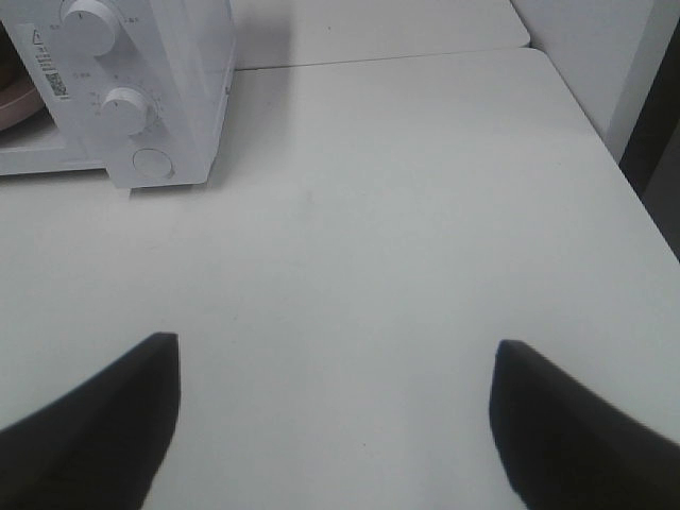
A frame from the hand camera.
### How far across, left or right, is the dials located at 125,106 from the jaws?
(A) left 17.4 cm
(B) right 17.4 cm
A

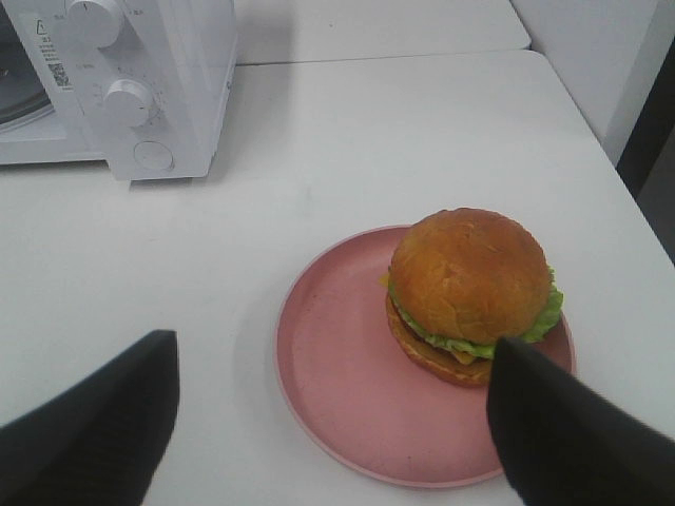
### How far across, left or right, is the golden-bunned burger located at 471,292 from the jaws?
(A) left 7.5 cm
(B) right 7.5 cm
B

